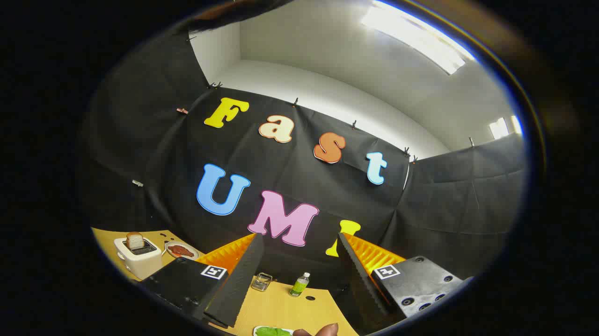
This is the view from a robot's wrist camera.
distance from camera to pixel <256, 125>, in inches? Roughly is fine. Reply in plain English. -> In this image, the depth of pixel <256, 125> is roughly 37 in.
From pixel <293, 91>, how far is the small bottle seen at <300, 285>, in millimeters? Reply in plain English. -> Measured point to point, pixel <293, 91> and the small bottle seen at <300, 285> are 1984 mm apart.
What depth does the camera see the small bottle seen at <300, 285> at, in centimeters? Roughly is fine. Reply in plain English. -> The small bottle seen at <300, 285> sits 53 cm from the camera.
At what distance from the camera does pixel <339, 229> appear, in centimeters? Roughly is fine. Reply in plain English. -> The range from the camera to pixel <339, 229> is 83 cm.
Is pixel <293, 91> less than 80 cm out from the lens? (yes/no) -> No.
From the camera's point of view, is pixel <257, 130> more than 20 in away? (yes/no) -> Yes.
